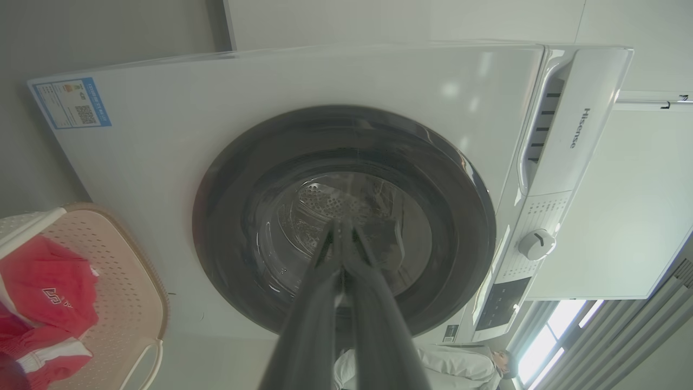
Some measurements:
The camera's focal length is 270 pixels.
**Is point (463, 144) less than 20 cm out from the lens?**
No.

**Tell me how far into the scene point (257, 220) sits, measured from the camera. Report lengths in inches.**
I'd estimate 17.2 in.

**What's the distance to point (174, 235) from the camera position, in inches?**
19.2 in, roughly.

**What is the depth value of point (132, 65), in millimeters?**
It's 347 mm away.

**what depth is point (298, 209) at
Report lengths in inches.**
It's about 18.2 in away.

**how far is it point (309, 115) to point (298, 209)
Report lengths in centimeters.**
Just about 18.1 cm.

